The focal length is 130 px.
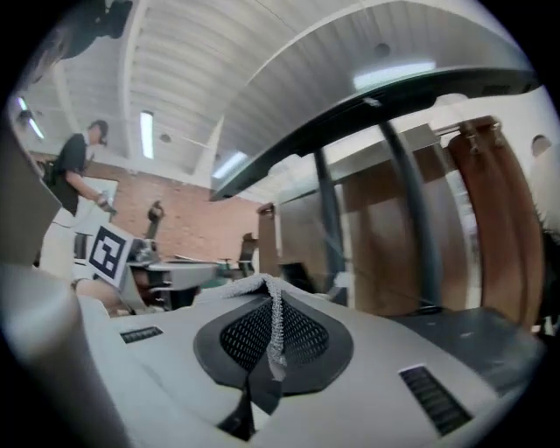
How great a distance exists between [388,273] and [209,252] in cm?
381.7

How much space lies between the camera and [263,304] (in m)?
0.084

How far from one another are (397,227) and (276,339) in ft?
1.409

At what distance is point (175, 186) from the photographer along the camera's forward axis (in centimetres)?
297.6

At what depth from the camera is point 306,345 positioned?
0.221 ft

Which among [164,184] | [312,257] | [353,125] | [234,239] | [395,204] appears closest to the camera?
[353,125]

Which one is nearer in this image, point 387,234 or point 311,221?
point 387,234

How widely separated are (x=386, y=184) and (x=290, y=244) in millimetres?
496

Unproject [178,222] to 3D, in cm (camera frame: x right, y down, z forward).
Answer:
(-260.5, -0.6, 288.8)

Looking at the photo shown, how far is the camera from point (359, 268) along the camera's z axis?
38.8cm

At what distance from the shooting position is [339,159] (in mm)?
474

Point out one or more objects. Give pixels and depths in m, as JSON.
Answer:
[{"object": "grey cloth", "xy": [261, 283], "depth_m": 0.097}]

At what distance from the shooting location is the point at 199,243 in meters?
3.196

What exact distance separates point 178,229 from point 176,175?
61.08 inches

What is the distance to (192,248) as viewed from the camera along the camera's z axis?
3028mm

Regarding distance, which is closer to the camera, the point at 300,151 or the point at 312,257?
the point at 300,151

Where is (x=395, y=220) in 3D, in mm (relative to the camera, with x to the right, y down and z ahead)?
(347, -6, 325)

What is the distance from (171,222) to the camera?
2.770m
